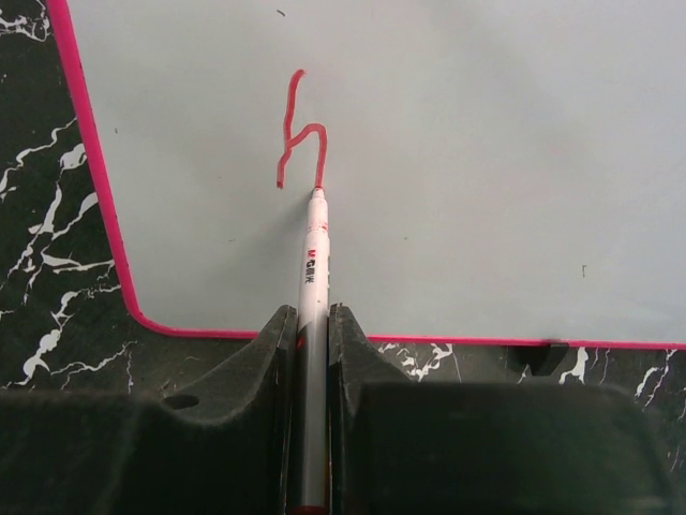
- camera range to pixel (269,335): 117 mm
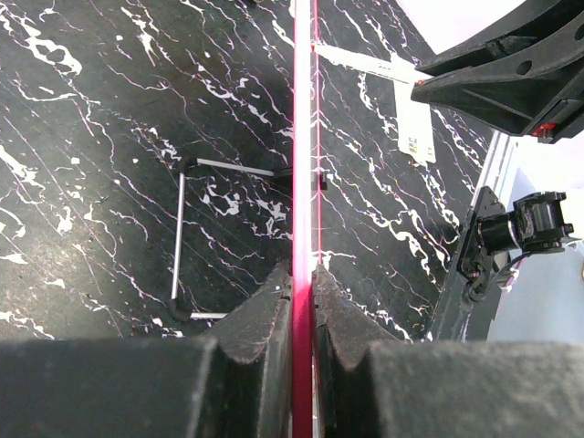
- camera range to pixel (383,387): 30 mm
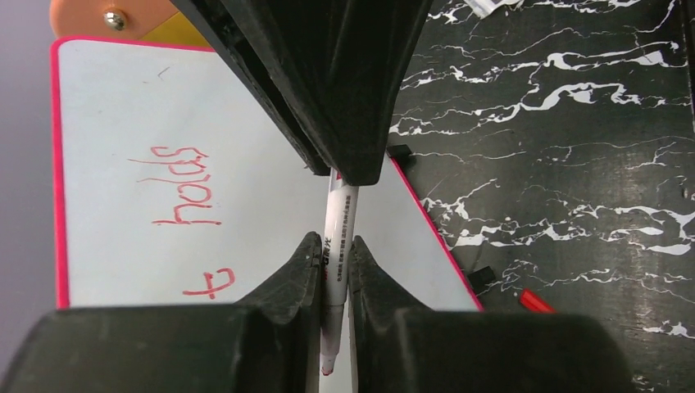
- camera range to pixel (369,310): 71 mm
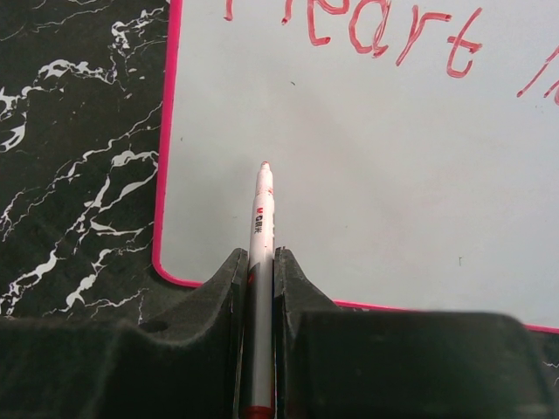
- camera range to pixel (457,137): 237 mm
